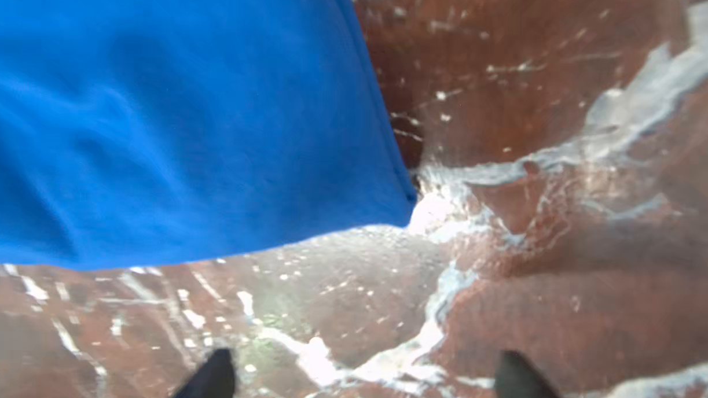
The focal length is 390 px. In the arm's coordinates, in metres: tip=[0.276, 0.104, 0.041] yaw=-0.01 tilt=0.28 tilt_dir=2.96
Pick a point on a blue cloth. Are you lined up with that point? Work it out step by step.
Blue cloth: pixel (90, 36)
Spot straight below the gripper: (383, 274)
Gap right in the image ~ -0.065 m
Gap up in the image ~ 0.069 m
Image right, in the arm's axes = (cos(yaw), sin(yaw)) = (cos(-0.01), sin(-0.01)) = (1.000, -0.010)
Image up, in the arm's axes = (-sin(yaw), cos(yaw)) = (0.010, 1.000)
Move = gap right * image right + gap up * image up = -0.065 * (1.000, -0.010) + 0.069 * (0.010, 1.000) = (-0.064, 0.070) m
Goal = tip + move = (0.276, 0.104) + (-0.064, 0.070) = (0.212, 0.174) m
Distance to move = sqrt((-0.064)**2 + 0.070**2) = 0.095 m
Lined up (within 0.02 m)? 0.095 >= 0.02, so no
